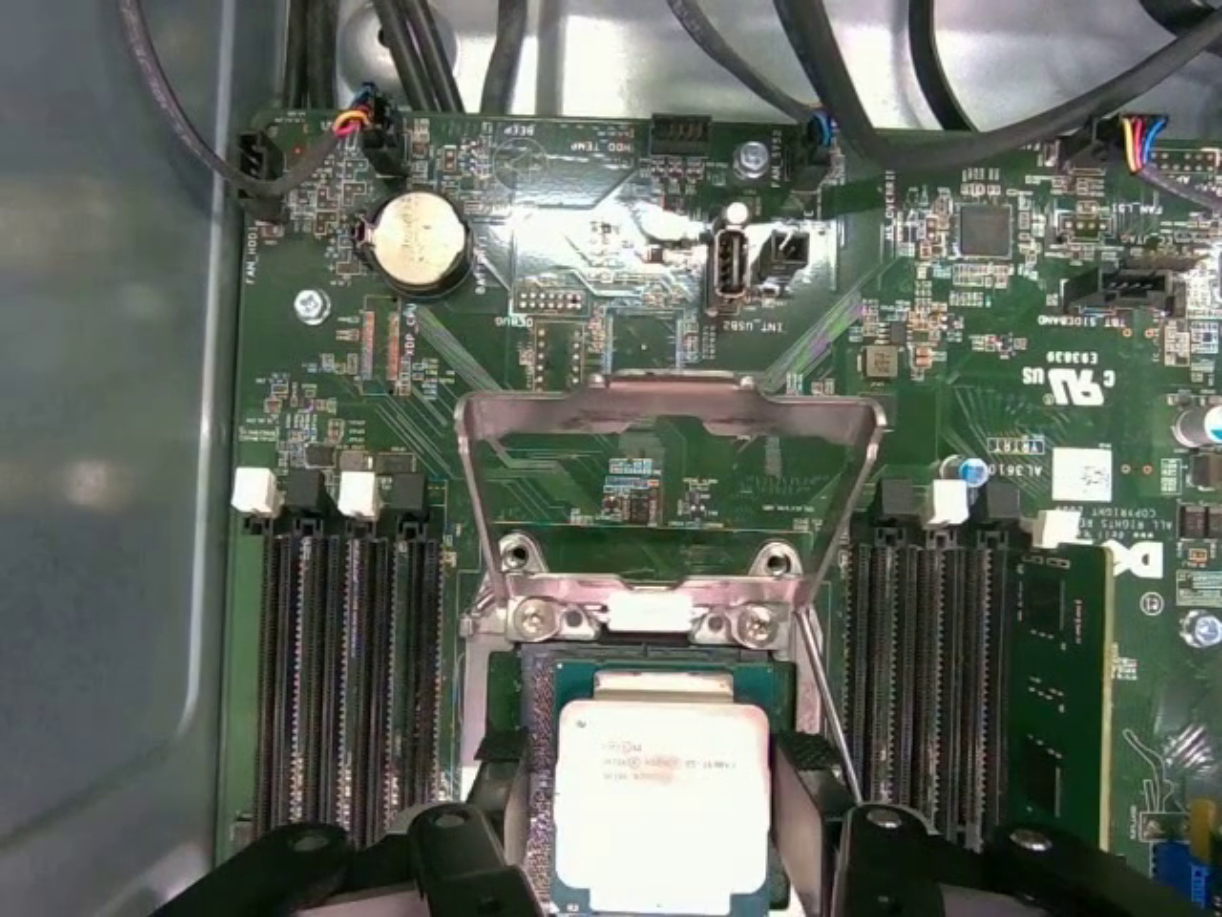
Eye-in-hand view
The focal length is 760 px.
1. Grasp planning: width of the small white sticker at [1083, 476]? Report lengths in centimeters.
Roughly 1.4 centimeters.
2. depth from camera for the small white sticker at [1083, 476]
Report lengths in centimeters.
Estimated at 16.5 centimeters.
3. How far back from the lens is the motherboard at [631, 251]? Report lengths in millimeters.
Depth: 167 millimeters.
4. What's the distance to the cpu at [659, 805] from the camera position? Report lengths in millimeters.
That's 147 millimeters.
